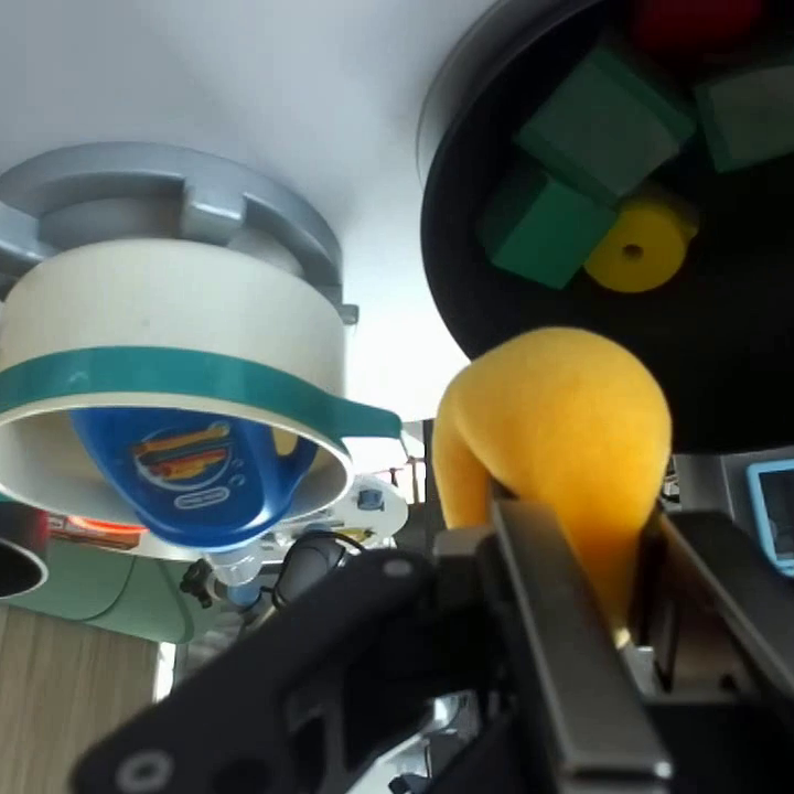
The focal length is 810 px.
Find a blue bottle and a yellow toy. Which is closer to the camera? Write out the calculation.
Blue bottle: pixel (206, 481), depth ≈ 26.2 cm
Yellow toy: pixel (554, 409), depth ≈ 13.8 cm
Compare the depths: 13.8 < 26.2
Closer to the camera: yellow toy
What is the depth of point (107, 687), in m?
3.42
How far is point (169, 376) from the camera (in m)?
0.22
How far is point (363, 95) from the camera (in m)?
0.23
